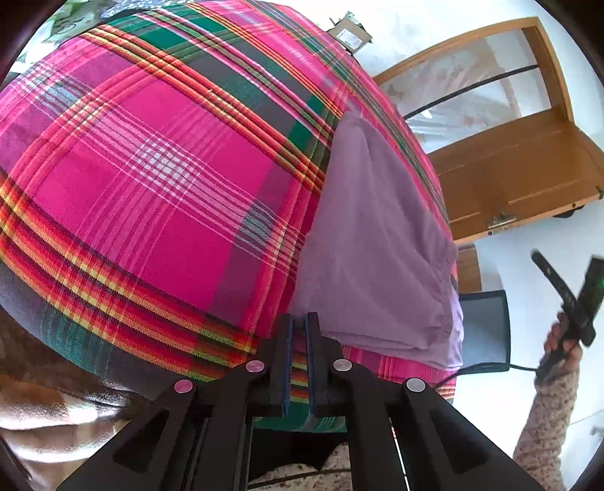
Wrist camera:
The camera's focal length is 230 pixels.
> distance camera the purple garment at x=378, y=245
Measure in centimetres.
18.5 centimeters
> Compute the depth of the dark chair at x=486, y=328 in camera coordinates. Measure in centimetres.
84.9 centimeters
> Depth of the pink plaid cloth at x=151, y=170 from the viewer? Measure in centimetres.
9.4 centimeters
